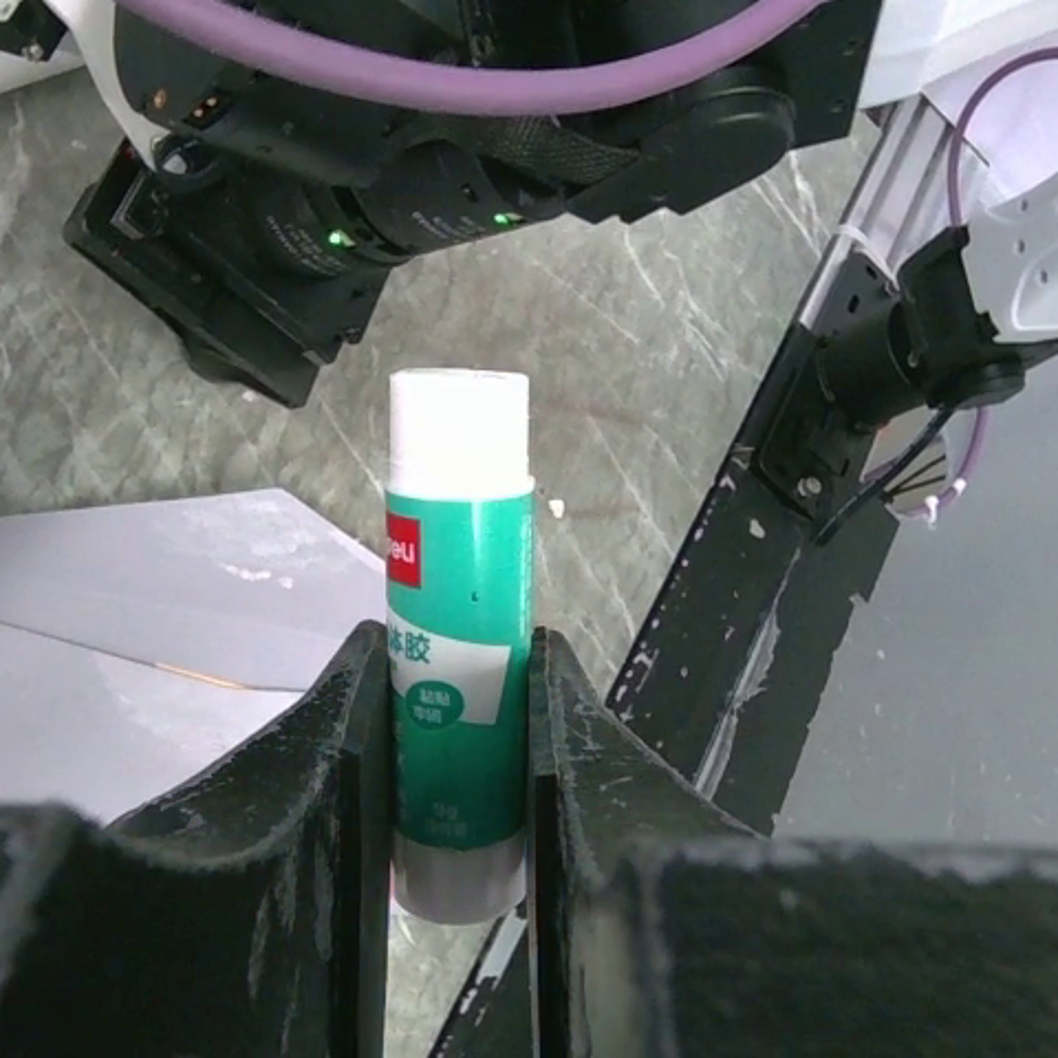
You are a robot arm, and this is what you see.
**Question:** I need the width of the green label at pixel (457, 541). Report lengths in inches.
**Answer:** I'd put it at 0.7in.

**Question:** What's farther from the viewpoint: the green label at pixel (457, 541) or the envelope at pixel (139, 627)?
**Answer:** Looks like the envelope.

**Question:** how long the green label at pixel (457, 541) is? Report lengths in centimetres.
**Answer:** around 4.6cm

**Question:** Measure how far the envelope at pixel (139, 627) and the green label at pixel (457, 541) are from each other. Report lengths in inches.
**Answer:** 11.7in or so.

